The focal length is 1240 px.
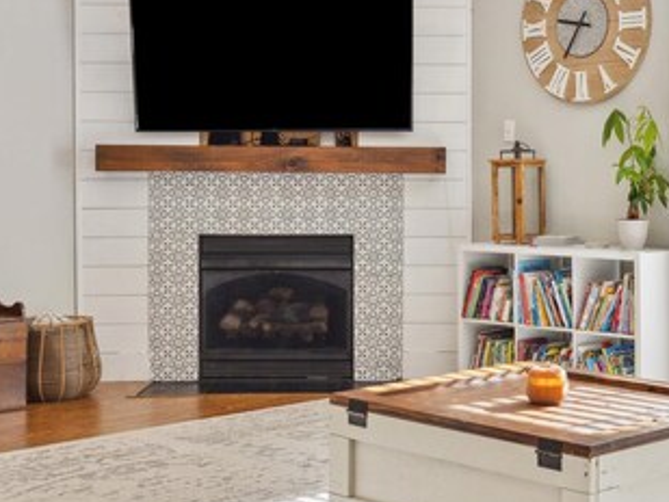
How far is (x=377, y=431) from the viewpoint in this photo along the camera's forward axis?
3.74m

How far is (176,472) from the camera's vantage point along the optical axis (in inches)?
198

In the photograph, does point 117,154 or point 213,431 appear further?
point 117,154

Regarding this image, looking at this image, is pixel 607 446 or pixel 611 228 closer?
pixel 607 446

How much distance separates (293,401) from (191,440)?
101cm

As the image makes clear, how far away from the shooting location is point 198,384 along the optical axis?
7.11 metres

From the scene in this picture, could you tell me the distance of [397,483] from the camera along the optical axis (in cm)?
372

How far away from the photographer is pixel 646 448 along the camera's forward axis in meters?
3.26

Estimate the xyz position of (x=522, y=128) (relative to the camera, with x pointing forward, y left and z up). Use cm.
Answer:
(711, -109, 71)

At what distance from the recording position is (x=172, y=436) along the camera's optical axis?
5737 mm

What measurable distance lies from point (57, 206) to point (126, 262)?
19.7 inches

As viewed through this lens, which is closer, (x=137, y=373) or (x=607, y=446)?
(x=607, y=446)

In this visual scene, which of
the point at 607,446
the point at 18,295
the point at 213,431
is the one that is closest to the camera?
the point at 607,446

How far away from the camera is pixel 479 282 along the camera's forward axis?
6849 millimetres

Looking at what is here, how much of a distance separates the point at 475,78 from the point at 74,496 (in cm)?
372

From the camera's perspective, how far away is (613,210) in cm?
667

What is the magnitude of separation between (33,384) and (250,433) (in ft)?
4.75

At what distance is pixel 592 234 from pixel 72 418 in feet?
9.54

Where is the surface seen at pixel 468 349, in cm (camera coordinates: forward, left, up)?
(695, -76, -55)

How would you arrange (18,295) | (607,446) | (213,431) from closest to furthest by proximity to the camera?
(607,446) < (213,431) < (18,295)

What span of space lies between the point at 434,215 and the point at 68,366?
222 centimetres

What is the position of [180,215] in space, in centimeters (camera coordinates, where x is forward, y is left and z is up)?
(721, 88, 21)

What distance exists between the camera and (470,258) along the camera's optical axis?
696cm
